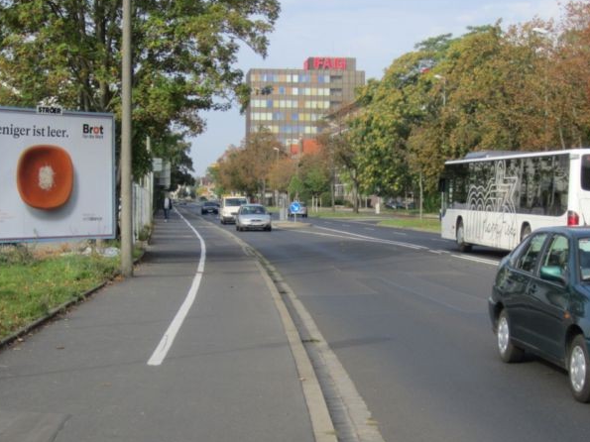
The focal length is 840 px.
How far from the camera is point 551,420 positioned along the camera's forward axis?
6.59m

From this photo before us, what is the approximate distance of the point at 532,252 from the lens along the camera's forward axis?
8680mm

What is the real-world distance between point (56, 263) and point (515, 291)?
1275cm

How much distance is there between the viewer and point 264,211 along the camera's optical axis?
4865cm

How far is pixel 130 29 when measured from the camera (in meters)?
18.4

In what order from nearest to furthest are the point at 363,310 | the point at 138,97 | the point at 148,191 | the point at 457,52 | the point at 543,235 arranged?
the point at 543,235 < the point at 363,310 < the point at 138,97 < the point at 148,191 < the point at 457,52

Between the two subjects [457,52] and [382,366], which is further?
[457,52]

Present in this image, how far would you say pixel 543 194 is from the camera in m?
22.4

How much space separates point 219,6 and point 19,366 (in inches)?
594

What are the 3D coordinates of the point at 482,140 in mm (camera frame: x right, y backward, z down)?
(9509, -42231, -4099)

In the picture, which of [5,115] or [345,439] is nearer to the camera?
[345,439]

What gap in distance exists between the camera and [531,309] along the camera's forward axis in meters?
8.12

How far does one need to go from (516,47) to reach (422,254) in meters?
17.0

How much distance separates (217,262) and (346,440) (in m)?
17.8

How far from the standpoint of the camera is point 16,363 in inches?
341

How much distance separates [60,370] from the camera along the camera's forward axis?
833cm

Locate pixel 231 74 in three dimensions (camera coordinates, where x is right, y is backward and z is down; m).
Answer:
(-1.71, -22.66, -3.94)

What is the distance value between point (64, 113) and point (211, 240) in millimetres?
18340

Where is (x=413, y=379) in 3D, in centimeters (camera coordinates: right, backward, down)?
(118, -827, 157)

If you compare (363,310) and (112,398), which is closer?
(112,398)

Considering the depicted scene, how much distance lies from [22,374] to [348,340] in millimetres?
4228

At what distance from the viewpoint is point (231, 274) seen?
1992cm

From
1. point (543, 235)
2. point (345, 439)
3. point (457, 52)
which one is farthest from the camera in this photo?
point (457, 52)
